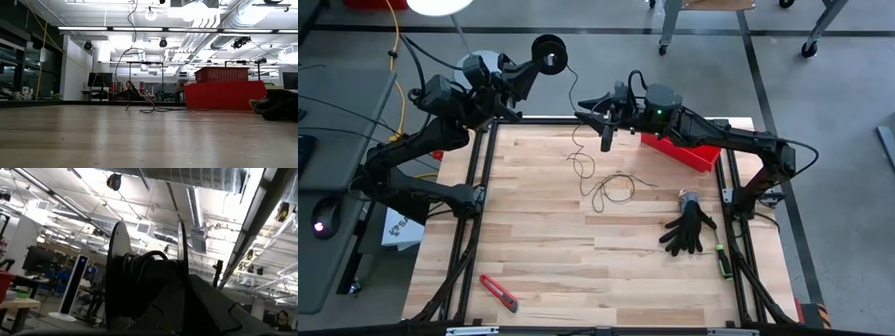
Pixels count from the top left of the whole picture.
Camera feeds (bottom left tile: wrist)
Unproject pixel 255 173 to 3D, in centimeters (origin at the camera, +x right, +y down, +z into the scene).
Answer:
(109.5, -81.1, 234.6)

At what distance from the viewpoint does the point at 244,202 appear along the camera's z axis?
9.064ft

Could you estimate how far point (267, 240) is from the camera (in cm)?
465.6

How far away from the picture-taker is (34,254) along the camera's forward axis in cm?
391.9

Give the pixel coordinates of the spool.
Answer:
(144, 269)

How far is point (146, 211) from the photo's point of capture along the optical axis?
530.0 centimetres

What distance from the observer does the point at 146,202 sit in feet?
16.31

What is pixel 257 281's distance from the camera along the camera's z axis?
5651mm

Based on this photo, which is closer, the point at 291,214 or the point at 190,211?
the point at 291,214

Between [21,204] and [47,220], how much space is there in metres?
0.69

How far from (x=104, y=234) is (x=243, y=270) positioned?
140.47 inches

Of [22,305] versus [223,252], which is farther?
[223,252]

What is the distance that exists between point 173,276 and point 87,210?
6.01 meters

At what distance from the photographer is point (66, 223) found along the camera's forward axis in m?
5.95

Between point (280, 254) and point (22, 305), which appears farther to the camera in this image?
point (280, 254)

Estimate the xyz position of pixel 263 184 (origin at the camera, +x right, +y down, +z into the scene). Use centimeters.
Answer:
(91.0, -53.3, 181.0)

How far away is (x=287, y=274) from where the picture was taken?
5.53 metres

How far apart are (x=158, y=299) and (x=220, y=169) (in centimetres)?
268.6
